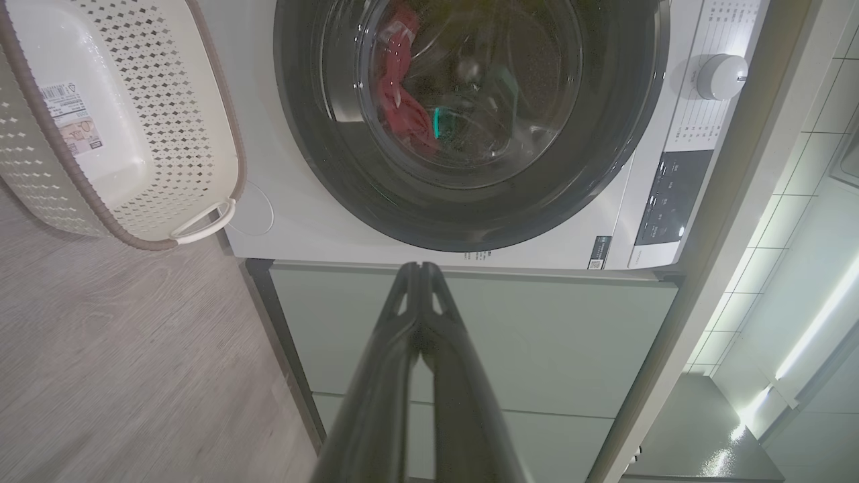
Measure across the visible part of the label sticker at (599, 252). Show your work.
Physical size ≈ 6.2 cm
Opposite edges: (595, 269), (604, 236)
Size in the image = √((604 − 595)² + (269 − 236)²) = 34 px
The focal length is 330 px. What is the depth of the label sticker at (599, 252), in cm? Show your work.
Distance from the camera = focal length × physical size / size in the image = 330 × 6.2 / 34 = 60.2 cm
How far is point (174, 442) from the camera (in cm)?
56.2
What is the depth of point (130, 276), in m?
0.49
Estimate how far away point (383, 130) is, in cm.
53.3
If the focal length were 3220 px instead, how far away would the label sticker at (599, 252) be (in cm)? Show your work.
Distance from the camera = focal length × physical size / size in the image = 3220 × 6.2 / 34 = 587.2 cm
